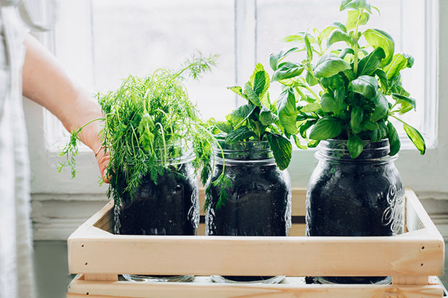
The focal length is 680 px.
Q1. What is the real-world size of the wooden plank at (255, 256) at its longest in inches? Return JSON.
A1. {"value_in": 15.9}

Q2. Give me the direct distance from the jar with dill plant at (155, 154) to the wooden plank at (255, 256). Give it in inches. Return JSON.
A2. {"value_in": 6.3}

Q3. Let me know the length of the glass mason jar at (355, 197). Give it in inches. Return JSON.
A3. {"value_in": 6.6}

Q4. How long is the jar with dill plant at (155, 154) physically in inches? Return JSON.
A4. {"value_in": 9.9}

Q5. Estimate the camera's range to the glass mason jar at (355, 197). Give it in inches. Return JSON.
A5. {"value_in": 31.0}

